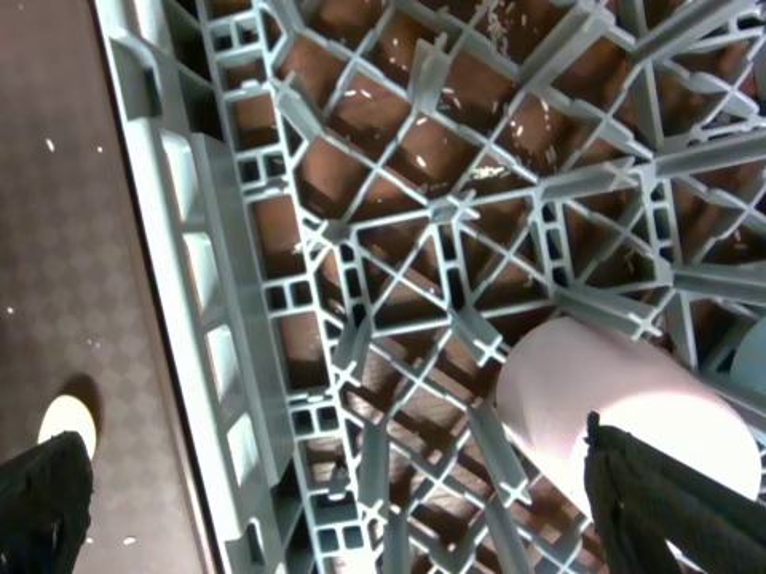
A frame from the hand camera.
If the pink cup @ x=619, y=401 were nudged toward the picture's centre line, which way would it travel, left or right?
left

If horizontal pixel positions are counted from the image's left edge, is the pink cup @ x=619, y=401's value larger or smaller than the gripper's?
larger

